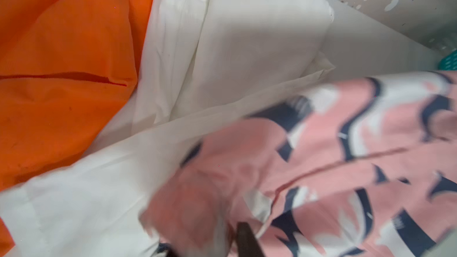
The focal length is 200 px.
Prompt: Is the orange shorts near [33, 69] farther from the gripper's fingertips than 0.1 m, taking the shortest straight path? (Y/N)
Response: Y.

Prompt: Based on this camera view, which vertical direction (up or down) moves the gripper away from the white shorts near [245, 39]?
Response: down

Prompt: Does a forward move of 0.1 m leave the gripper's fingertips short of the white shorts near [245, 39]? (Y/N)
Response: Y.

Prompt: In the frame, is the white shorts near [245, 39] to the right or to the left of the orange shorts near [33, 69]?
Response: right

